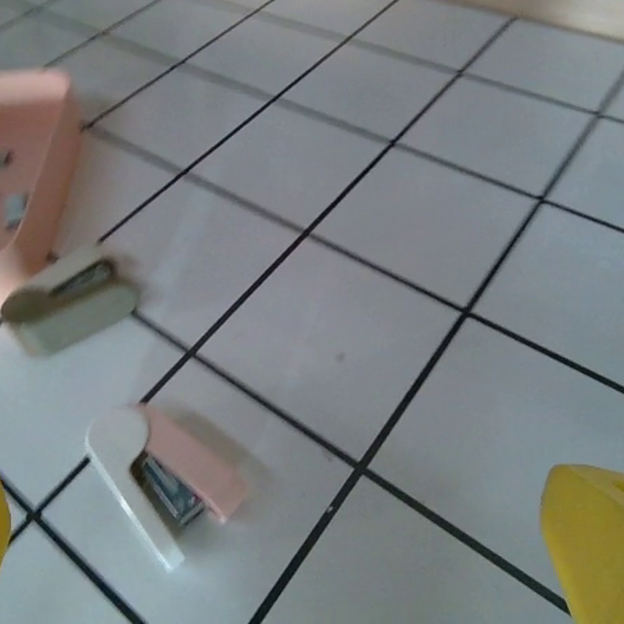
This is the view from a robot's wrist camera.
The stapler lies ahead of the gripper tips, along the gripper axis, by 0.173 metres.
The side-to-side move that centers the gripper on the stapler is 0.095 metres to the left.
